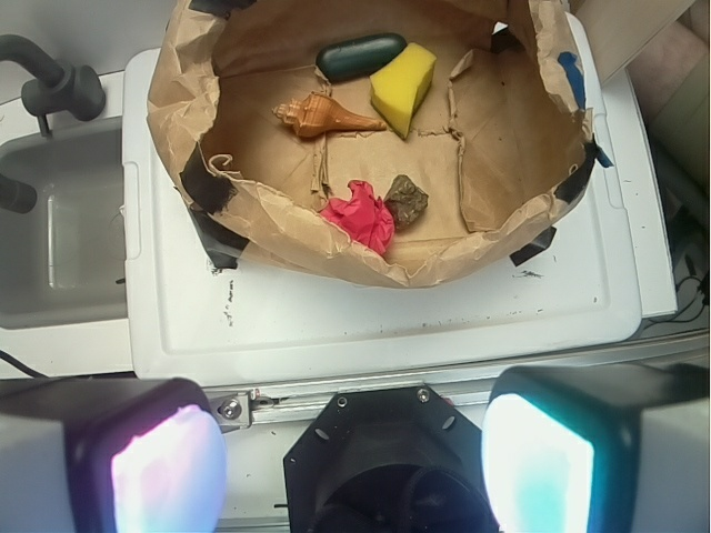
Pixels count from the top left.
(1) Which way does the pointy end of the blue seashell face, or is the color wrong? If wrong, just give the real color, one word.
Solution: Orange
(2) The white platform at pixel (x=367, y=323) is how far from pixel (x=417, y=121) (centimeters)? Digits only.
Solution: 16.7
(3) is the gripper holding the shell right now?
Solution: No, it's not being held.
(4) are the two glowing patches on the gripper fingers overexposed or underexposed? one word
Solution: Overexposed
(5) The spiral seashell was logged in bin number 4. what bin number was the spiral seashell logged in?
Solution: The spiral seashell was logged in bin number 4.
